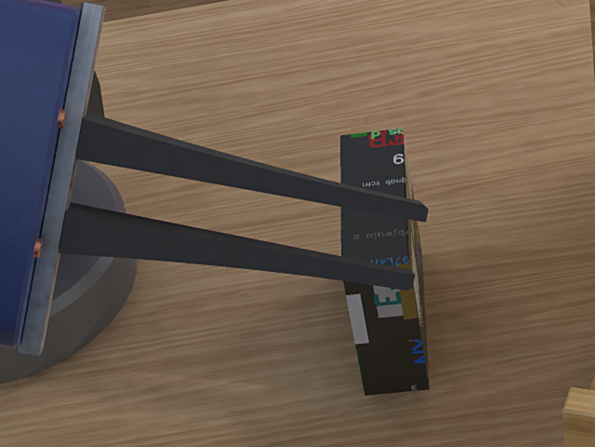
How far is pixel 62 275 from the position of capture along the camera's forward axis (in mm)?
873

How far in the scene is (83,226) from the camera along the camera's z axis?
505 millimetres

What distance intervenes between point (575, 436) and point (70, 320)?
28.0 cm

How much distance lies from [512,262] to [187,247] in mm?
396

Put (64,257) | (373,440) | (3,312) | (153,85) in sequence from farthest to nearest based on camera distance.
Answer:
(153,85) → (64,257) → (373,440) → (3,312)

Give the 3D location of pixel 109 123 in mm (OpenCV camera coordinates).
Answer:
(-50, -26, 512)

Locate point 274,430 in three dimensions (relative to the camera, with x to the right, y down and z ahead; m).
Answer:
(-0.010, 0.089, 0.830)

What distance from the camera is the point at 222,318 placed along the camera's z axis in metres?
0.89

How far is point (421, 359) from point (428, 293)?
0.208 feet

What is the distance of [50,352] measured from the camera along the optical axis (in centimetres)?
87.1

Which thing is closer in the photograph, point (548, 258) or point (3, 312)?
point (3, 312)

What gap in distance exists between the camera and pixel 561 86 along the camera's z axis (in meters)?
0.98

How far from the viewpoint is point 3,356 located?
86.2 cm

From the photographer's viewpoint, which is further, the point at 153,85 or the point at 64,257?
the point at 153,85

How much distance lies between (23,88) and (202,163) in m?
0.05

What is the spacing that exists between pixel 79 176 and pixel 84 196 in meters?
0.02

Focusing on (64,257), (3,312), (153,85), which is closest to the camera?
(3,312)

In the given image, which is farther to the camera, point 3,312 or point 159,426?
point 159,426

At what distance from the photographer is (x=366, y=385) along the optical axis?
0.83m

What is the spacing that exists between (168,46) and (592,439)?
0.45 m

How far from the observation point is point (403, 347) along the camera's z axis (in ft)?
2.68

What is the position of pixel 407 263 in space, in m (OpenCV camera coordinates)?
(0.045, 0.016, 0.784)

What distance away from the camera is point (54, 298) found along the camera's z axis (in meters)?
0.86
